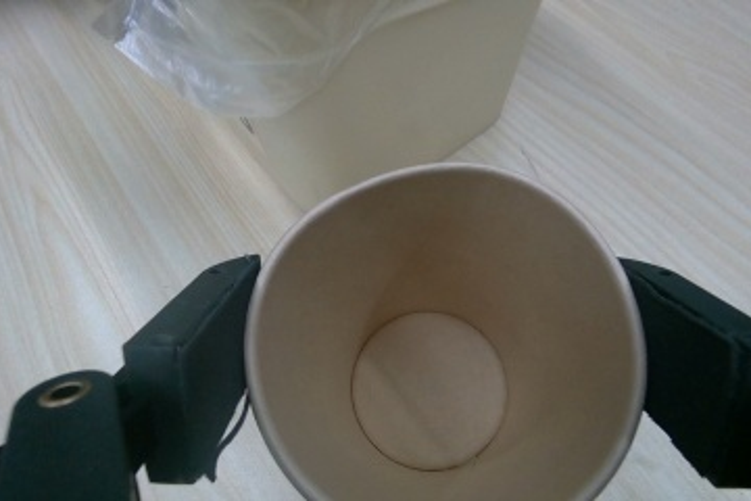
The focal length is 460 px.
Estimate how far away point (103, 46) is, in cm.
29.8
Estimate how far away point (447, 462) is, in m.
0.126
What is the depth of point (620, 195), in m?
0.242
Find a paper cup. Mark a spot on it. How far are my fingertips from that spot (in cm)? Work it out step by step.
Where the fingertips would meet: at (427, 276), depth ≈ 11.2 cm
Paper cup: at (441, 337), depth ≈ 14.9 cm
Forward = object depth - fingertip depth = 14.9 - 11.2 = 3.7 cm
Right of the fingertips ≈ 0.8 cm
Down from the fingertips ≈ 2.2 cm
Distance = sqrt(forward^2 + right^2 + down^2) = sqrt(3.7^2 + 0.8^2 + 2.2^2) = 4.4 cm
